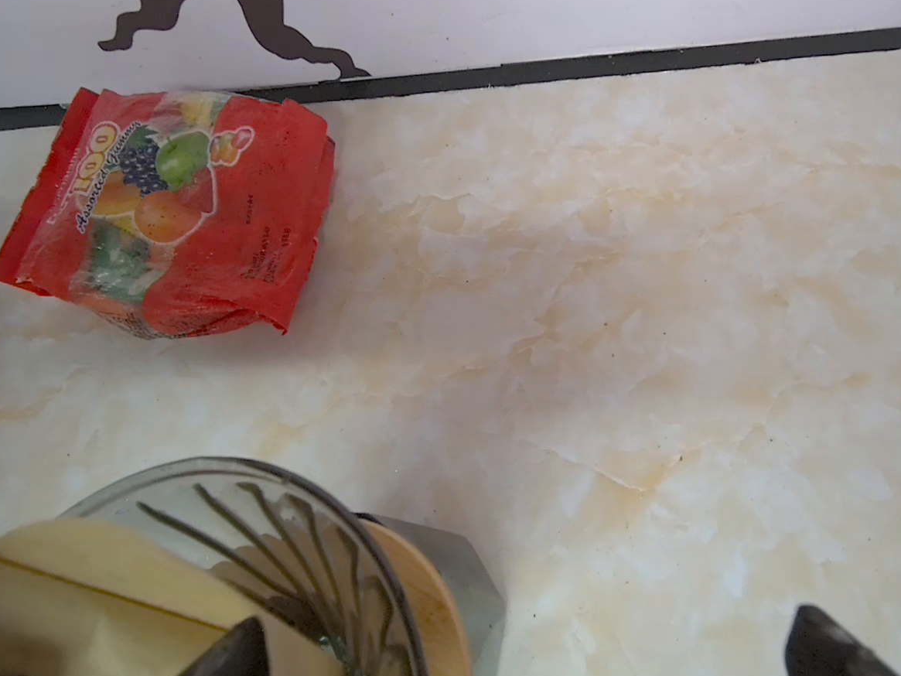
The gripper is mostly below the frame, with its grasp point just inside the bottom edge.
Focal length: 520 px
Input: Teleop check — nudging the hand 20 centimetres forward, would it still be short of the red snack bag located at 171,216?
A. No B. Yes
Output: B
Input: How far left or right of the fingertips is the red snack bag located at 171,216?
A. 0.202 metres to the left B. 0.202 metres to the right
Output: A
